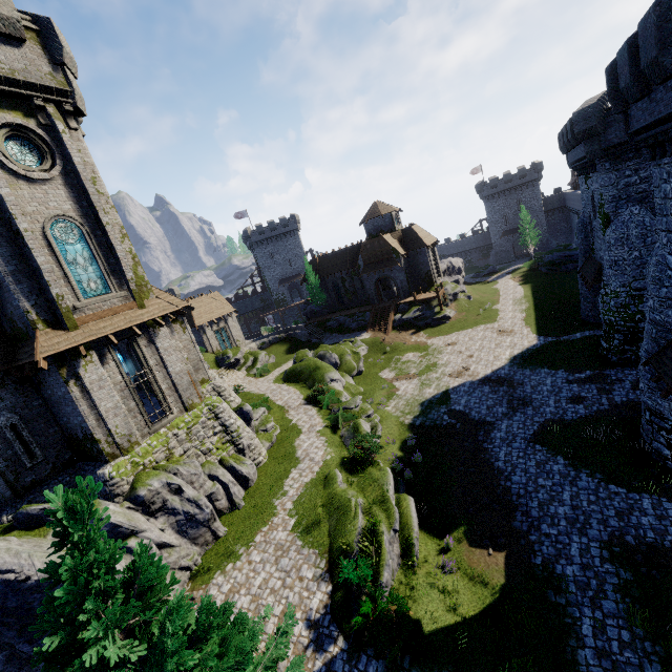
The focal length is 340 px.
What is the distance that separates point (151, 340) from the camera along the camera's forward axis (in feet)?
60.0

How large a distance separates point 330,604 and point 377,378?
22.7 meters

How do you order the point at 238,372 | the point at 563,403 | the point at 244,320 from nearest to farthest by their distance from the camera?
the point at 563,403 → the point at 238,372 → the point at 244,320

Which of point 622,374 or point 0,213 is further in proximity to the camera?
point 622,374

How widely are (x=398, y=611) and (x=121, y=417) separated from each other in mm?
14476

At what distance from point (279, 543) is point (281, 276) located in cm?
6053

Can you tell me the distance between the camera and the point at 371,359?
38.4 meters

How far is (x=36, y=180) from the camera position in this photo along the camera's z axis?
49.1 ft

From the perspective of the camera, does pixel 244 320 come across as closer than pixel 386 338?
No

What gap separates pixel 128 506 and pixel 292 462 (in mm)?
8700

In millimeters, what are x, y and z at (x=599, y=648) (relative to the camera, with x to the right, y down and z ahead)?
(8048, 9558, 10281)

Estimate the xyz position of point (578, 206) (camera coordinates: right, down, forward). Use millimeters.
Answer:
(36668, -19647, 50906)

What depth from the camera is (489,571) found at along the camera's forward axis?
13367 mm

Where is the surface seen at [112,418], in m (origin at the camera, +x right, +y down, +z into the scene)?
(-10.59, 3.91, 15.95)

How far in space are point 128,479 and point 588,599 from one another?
18.8 meters

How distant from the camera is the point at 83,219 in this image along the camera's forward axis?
16344mm

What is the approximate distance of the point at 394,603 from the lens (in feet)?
37.6

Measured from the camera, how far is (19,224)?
45.5 feet

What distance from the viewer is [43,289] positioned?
14.8 meters

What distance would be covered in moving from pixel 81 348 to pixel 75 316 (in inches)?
63.2

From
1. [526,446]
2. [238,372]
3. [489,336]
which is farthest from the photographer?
[238,372]

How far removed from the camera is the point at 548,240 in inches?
2623
